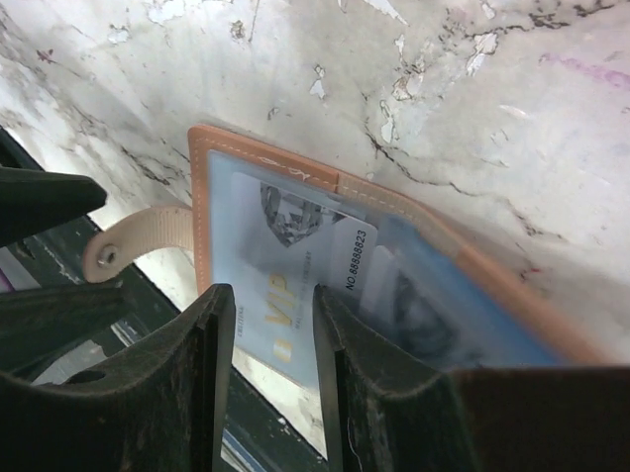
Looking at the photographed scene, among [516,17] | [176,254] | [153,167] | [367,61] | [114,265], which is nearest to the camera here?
[516,17]

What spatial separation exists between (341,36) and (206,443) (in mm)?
104

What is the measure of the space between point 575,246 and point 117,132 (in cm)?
17.2

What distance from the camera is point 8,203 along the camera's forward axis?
0.119m

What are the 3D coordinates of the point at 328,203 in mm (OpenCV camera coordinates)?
(4, -10, 133)

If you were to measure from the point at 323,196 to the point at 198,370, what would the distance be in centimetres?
6.5

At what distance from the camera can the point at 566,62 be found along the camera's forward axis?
8.8 cm

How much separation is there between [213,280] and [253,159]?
0.198ft

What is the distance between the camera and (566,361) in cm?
11.4

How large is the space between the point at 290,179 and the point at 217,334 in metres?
0.055

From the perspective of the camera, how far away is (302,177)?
13.4 centimetres

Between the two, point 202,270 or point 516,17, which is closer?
point 516,17

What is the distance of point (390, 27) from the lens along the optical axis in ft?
0.336

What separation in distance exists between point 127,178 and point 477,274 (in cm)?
15.5

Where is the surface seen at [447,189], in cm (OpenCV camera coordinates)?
(3.4, -1.2, 11.3)

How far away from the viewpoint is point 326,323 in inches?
4.23

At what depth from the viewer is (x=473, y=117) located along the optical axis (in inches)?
4.01

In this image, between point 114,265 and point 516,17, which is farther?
point 114,265

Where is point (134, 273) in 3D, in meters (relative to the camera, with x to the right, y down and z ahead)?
(-0.101, 0.021, 0.233)

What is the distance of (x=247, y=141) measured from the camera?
0.141 m

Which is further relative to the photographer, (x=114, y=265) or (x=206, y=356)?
(x=114, y=265)

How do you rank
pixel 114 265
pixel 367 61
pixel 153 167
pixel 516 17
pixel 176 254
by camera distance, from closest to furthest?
pixel 516 17
pixel 367 61
pixel 114 265
pixel 153 167
pixel 176 254

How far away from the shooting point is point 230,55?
0.427ft
